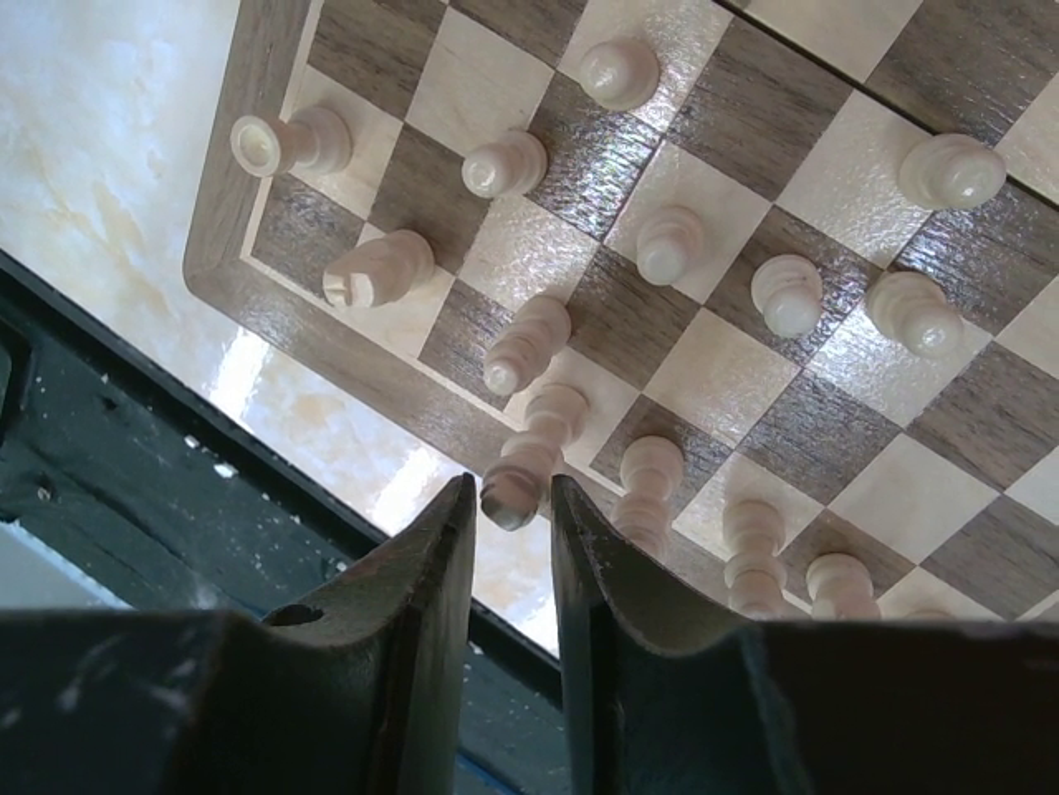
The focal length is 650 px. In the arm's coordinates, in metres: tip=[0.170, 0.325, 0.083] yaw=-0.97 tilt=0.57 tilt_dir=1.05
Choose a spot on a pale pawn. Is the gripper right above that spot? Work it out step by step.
Pale pawn: pixel (517, 481)
Going straight down, the gripper lands at: (513, 490)
Gap right in the image ≈ 0.001 m
Gap up in the image ≈ 0.004 m
Image right, in the arm's axes = (cos(yaw), sin(yaw)) = (cos(-0.97), sin(-0.97)) = (0.565, -0.825)
Image up, in the arm's axes = (-sin(yaw), cos(yaw)) = (0.825, 0.565)
Move = gap right · image right + gap up · image up = 0.001 · (0.565, -0.825) + 0.004 · (0.825, 0.565) = (0.004, 0.001) m
Goal = tip + move = (0.170, 0.325) + (0.004, 0.001) = (0.174, 0.326) m
Distance to move = √(0.004² + 0.001²) = 0.004 m
Lined up (within 0.02 m)? 0.004 < 0.02, so yes
